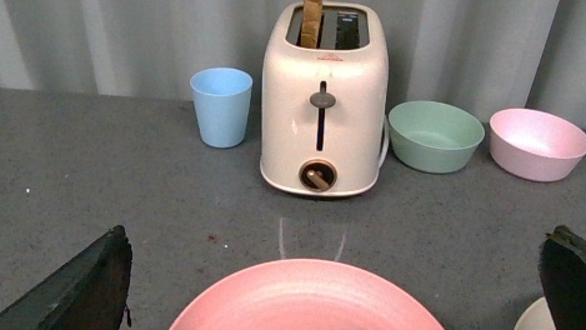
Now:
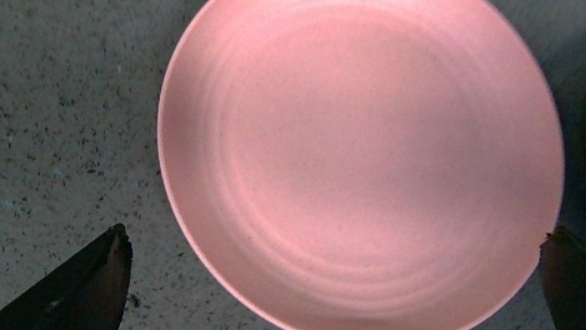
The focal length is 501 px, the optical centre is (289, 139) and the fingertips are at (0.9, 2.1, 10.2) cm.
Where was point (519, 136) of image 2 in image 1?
out of view
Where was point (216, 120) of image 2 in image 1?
out of view
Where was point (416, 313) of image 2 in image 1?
out of view
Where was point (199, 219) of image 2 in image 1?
out of view
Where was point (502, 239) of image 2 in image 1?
out of view
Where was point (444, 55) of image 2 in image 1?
out of view
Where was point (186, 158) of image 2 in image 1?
out of view
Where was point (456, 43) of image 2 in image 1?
[388, 323]
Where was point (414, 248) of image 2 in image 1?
out of view
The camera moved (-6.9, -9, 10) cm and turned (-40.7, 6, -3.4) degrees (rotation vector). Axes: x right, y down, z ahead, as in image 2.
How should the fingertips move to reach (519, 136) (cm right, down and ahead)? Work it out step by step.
Same point in image 1: out of view, so can't triangulate
Depth by eye ≈ 29.3 cm
Right of the camera = (x - centre x) × depth / focal length = (519 - 289) × 29.3 / 501 = 13.5 cm
Down from the camera = (y - centre y) × depth / focal length = (136 - 139) × 29.3 / 501 = -0.2 cm
From the fingertips = (right, down, depth) - fingertips = (13.5, -0.2, 29.3) - (0.9, 2.1, 10.2) = (12.6, -2.3, 19.1) cm
Would closing now pinch that exact spot? no
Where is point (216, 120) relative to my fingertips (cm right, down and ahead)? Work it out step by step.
Same point in image 1: out of view, so can't triangulate
Depth by eye ≈ 27.7 cm
Right of the camera = (x - centre x) × depth / focal length = (216 - 289) × 27.7 / 501 = -4.0 cm
Down from the camera = (y - centre y) × depth / focal length = (120 - 139) × 27.7 / 501 = -1.1 cm
From the fingertips = (right, down, depth) - fingertips = (-4.0, -1.1, 27.7) - (0.9, 2.1, 10.2) = (-4.9, -3.2, 17.5) cm
Would closing now pinch that exact spot? no
